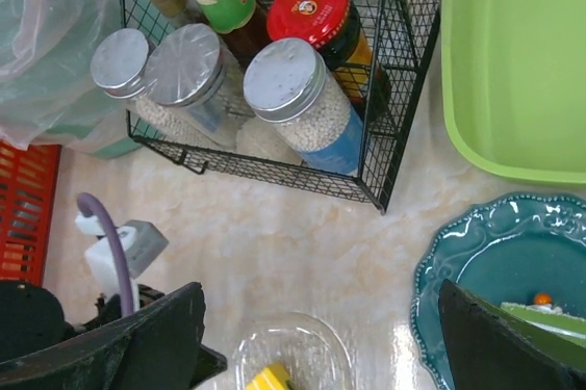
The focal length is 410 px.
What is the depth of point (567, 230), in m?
0.344
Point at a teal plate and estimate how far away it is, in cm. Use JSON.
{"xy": [516, 247], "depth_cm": 36.1}
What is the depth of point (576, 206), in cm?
34.2
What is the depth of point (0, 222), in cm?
51.9
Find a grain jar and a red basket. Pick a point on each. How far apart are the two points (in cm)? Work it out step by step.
Grain jar: pixel (193, 74), depth ~ 29.1 cm
Red basket: pixel (28, 173), depth ~ 56.3 cm
Difference in the image plane ~ 32.6 cm
Depth difference = 56.3 - 29.1 = 27.2 cm
Straight-line distance = sqrt(difference in the image plane**2 + depth difference**2) = sqrt(32.6**2 + 27.2**2) = 42.5 cm
